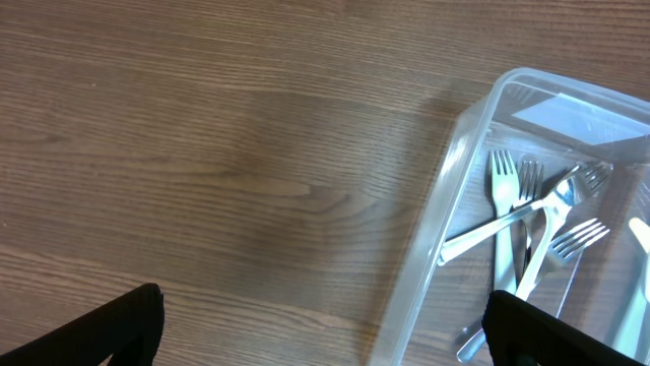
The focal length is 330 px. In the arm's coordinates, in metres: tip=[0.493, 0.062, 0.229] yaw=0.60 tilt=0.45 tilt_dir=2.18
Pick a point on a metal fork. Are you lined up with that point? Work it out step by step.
Metal fork: at (567, 245)
Where the gripper would land: (326, 217)
Error right in the picture ≈ 0.239 m
Error up in the picture ≈ -0.025 m
Picture right, in the arm's axes = (cos(yaw), sin(yaw)) = (cos(0.60), sin(0.60)) = (0.825, 0.565)
Picture up, in the arm's axes = (-sin(yaw), cos(yaw)) = (-0.565, 0.825)
Move = error right * picture right + error up * picture up = 0.239 * (0.825, 0.565) + (-0.025) * (-0.565, 0.825) = (0.211, 0.114) m
Target = tip + move = (0.493, 0.062) + (0.211, 0.114) = (0.704, 0.176) m
Length of the move = sqrt(0.211^2 + 0.114^2) = 0.240 m
Lined up (within 0.02 m)? 0.240 >= 0.02, so no
